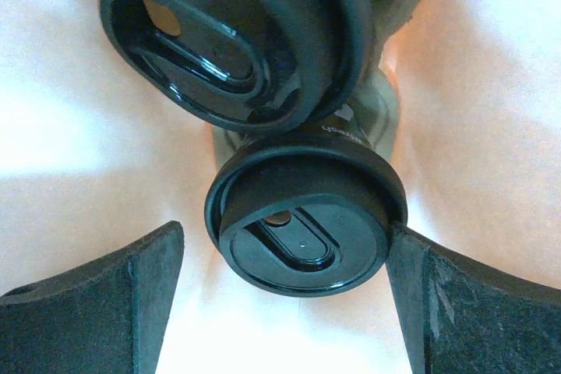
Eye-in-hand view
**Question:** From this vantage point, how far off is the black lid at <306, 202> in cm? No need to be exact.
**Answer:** Close to 13 cm.

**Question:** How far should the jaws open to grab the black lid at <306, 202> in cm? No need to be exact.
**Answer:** About 8 cm, judging by the image.

